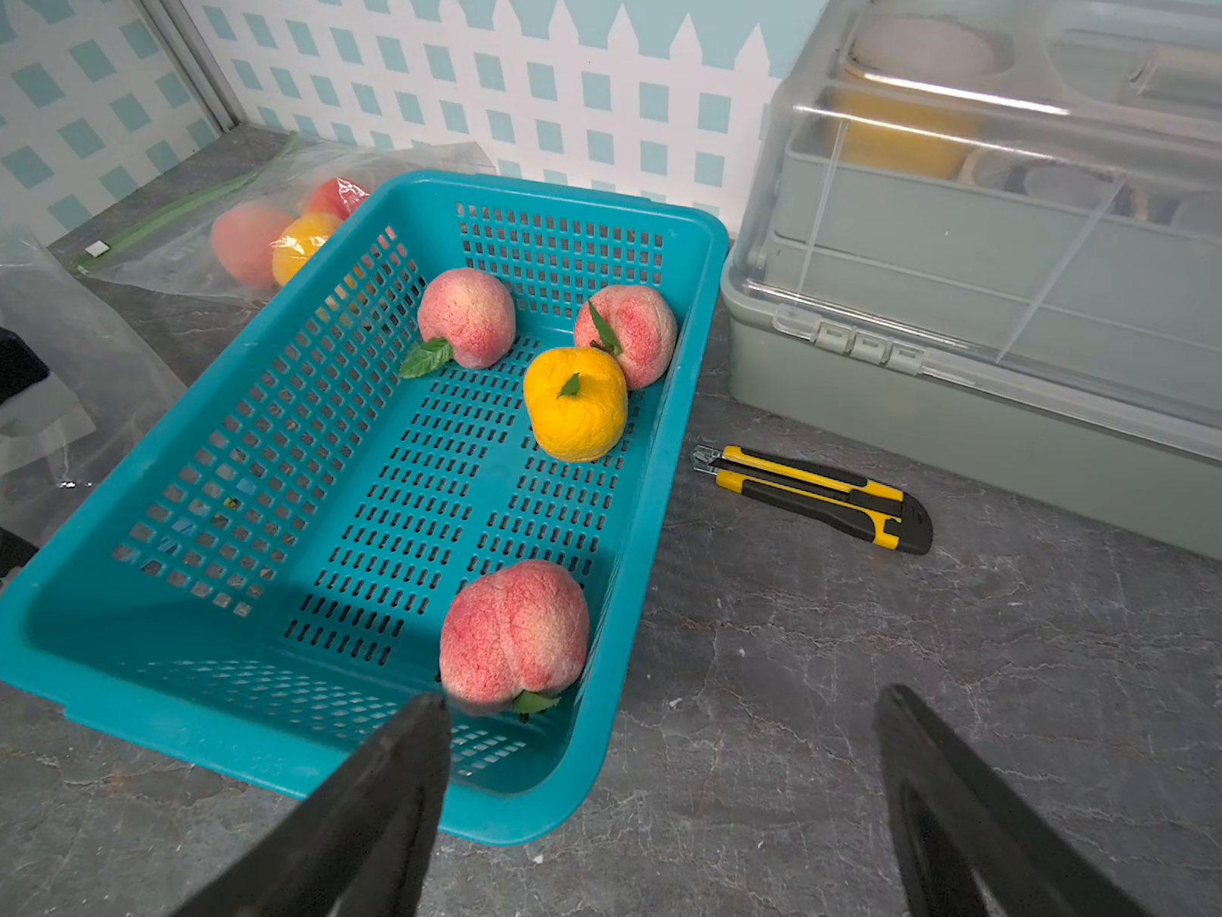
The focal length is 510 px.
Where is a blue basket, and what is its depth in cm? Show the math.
Location: (224, 616)
Edges: (272, 788), (423, 173)
Apparent size = √((423 − 272)² + (788 − 173)²) = 633 px
Real size ≈ 37.7 cm
Depth = focal length × real size / apparent size = 510 × 37.7 / 633 = 30.4 cm
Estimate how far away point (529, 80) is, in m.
0.53
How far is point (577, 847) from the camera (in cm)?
25.6
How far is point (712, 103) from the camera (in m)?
0.49
